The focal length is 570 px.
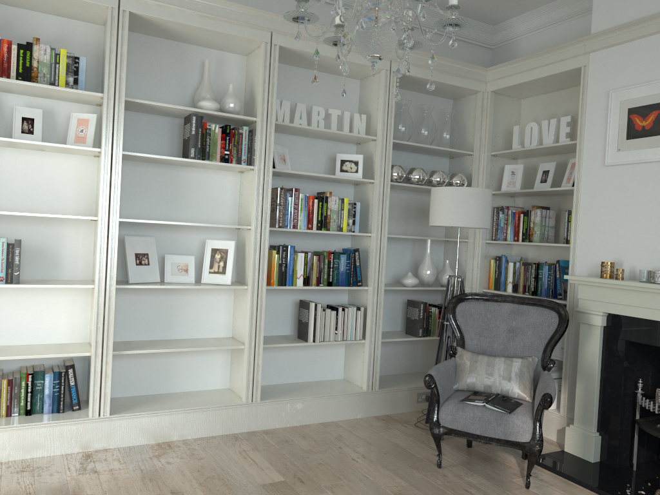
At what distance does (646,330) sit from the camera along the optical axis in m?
3.38

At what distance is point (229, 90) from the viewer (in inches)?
152

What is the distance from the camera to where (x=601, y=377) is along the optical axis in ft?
11.9

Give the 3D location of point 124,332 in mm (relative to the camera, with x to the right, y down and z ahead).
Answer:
(-1377, 568, 3834)

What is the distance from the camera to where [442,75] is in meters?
4.55

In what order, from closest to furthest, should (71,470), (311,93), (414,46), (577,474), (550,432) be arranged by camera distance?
(414,46) < (71,470) < (577,474) < (550,432) < (311,93)

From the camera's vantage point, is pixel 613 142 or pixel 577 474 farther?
pixel 613 142

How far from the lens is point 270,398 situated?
13.1 ft

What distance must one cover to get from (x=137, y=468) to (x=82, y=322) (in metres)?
1.05

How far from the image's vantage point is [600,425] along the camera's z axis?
3.61 metres

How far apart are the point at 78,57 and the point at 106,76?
262 millimetres

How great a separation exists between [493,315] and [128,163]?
8.64ft

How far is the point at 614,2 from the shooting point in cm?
377

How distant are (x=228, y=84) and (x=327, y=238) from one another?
1.38 metres

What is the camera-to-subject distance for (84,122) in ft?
11.5

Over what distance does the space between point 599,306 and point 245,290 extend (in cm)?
232

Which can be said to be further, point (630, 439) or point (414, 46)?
point (630, 439)

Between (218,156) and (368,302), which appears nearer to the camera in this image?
(218,156)

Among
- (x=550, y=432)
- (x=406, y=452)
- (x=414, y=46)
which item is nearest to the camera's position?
(x=414, y=46)

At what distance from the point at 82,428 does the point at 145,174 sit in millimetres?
1651

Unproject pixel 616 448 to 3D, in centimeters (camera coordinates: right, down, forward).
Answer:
(176, 124, 351)

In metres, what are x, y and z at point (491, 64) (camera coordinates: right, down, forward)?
(1.50, -1.70, 5.30)

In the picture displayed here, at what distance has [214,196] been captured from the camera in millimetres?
4089
